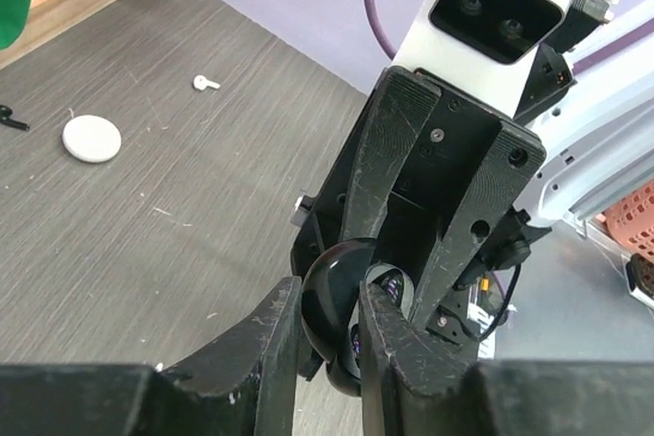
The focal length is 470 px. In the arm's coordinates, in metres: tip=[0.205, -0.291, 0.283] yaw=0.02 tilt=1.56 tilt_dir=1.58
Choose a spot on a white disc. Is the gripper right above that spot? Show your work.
White disc: pixel (90, 136)
Where the gripper would land: (326, 288)
Error right in the image ≈ -0.138 m
Error up in the image ≈ 0.262 m
Image right, in the arm's axes = (cos(yaw), sin(yaw)) = (cos(0.02), sin(0.02)) = (1.000, 0.020)
Image up, in the arm's axes = (-sin(yaw), cos(yaw)) = (-0.020, 1.000)
Move = error right × image right + error up × image up = -0.138 × (1.000, 0.020) + 0.262 × (-0.020, 1.000) = (-0.143, 0.259) m
Goal = tip + move = (0.205, -0.291) + (-0.143, 0.259) = (0.062, -0.032) m
Distance to move = √((-0.143)² + 0.259²) = 0.296 m
Lined up (within 0.02 m)? 0.296 ≥ 0.02, so no
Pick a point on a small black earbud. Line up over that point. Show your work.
Small black earbud: pixel (2, 112)
Where the gripper would land: (326, 288)
Error right in the image ≈ -0.211 m
Error up in the image ≈ 0.261 m
Image right, in the arm's axes = (cos(yaw), sin(yaw)) = (cos(0.02), sin(0.02)) = (1.000, 0.020)
Image up, in the arm's axes = (-sin(yaw), cos(yaw)) = (-0.020, 1.000)
Move = error right × image right + error up × image up = -0.211 × (1.000, 0.020) + 0.261 × (-0.020, 1.000) = (-0.216, 0.257) m
Goal = tip + move = (0.205, -0.291) + (-0.216, 0.257) = (-0.011, -0.034) m
Distance to move = √((-0.216)² + 0.257²) = 0.336 m
Already lined up (within 0.02 m)? 0.336 ≥ 0.02, so no
